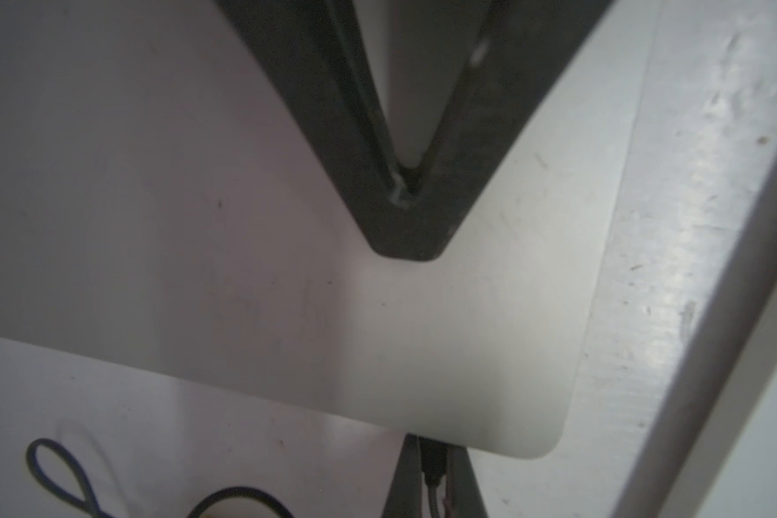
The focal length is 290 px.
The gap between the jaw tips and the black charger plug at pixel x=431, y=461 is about 9 mm.
